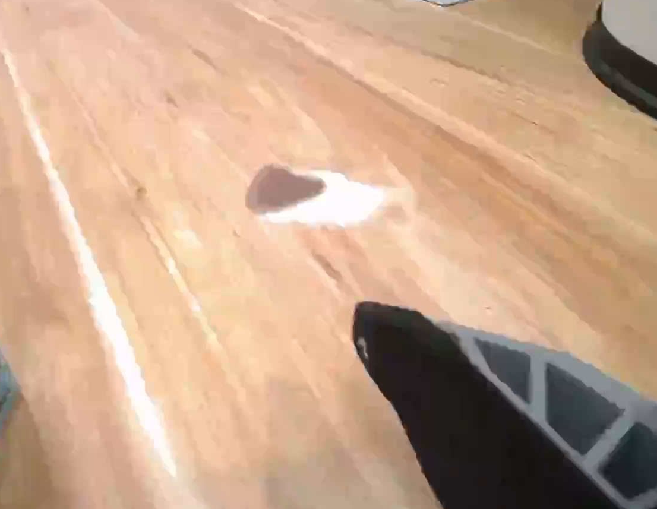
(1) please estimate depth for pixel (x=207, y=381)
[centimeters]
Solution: 16.2 centimeters
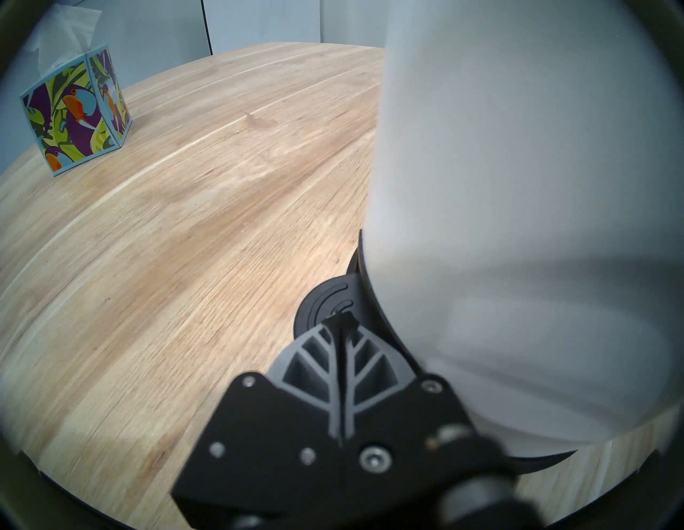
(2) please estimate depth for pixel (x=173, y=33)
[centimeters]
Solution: 139.3 centimeters
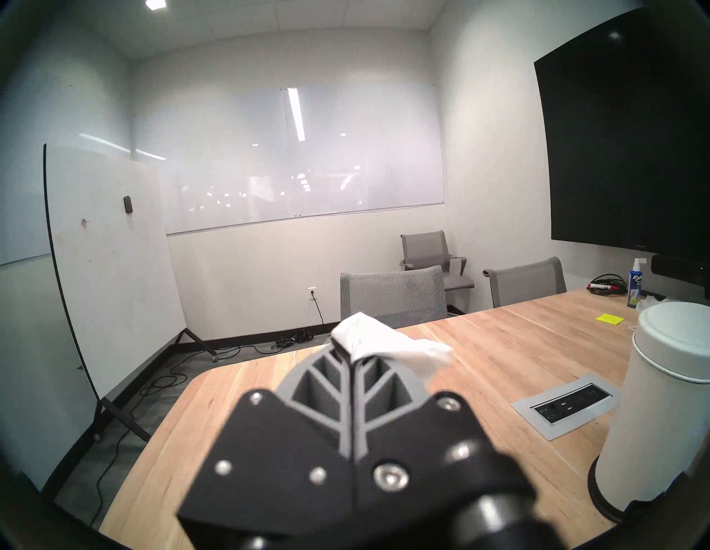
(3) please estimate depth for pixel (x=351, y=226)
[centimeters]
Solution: 263.8 centimeters
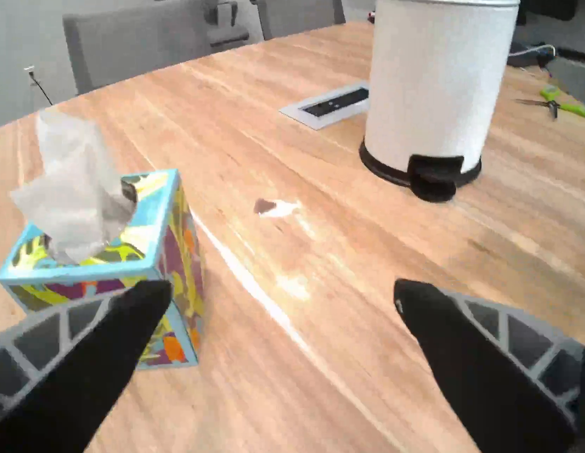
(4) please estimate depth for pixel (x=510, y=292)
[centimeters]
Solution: 33.1 centimeters
